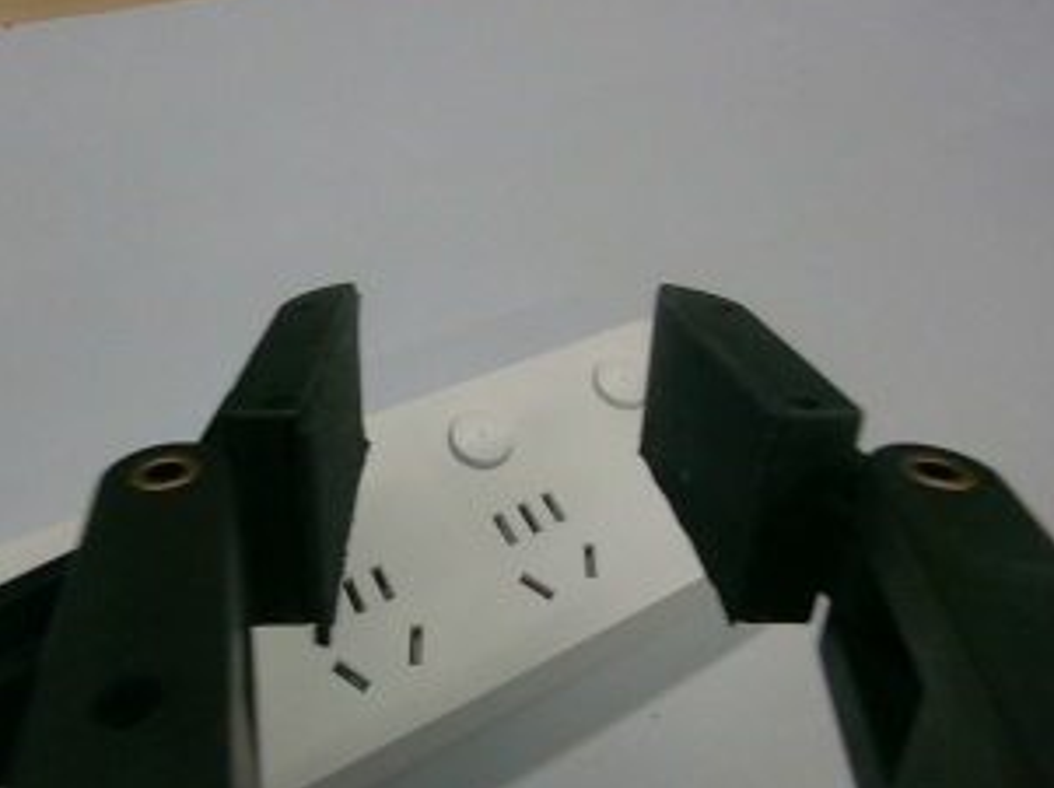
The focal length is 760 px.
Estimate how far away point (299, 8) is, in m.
0.351
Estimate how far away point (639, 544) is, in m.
0.169
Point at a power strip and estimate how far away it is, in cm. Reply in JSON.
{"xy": [519, 551], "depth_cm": 16.4}
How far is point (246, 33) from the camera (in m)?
0.333
